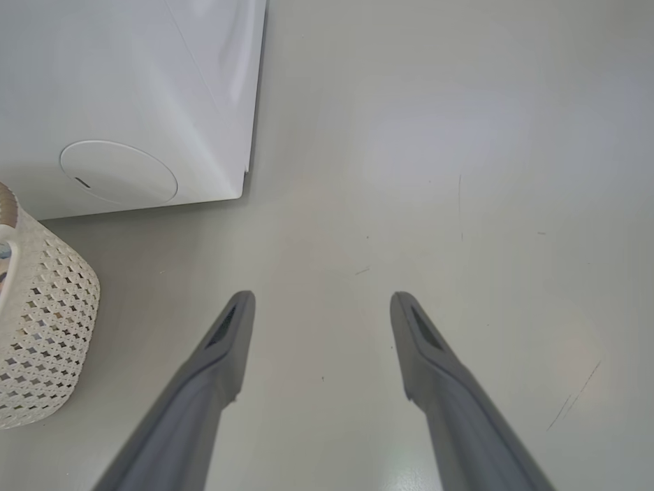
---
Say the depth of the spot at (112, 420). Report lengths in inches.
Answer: 11.9
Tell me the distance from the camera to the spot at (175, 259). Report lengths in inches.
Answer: 14.5
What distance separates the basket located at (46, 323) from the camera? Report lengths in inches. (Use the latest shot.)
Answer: 11.2
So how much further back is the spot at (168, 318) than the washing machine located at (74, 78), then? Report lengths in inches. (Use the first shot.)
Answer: 4.5
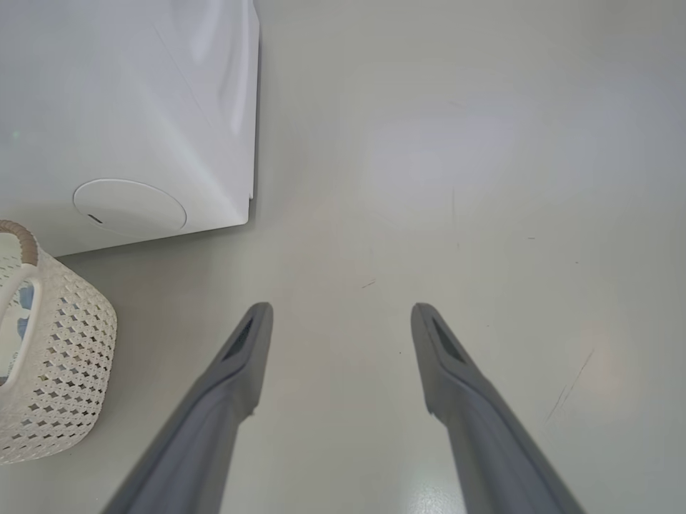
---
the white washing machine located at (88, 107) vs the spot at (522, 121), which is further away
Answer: spot at (522, 121)
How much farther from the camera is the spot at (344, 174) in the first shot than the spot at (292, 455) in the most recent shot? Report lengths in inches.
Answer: 3.6
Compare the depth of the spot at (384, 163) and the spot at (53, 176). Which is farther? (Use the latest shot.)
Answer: spot at (384, 163)
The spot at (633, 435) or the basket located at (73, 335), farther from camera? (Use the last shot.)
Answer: basket located at (73, 335)
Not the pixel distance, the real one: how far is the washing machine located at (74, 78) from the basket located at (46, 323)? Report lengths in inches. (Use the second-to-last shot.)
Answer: 8.2
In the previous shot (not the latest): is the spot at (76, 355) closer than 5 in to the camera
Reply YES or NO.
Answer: NO
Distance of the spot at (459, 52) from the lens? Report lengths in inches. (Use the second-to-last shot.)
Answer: 17.7
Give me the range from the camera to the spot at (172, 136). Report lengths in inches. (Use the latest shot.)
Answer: 10.8
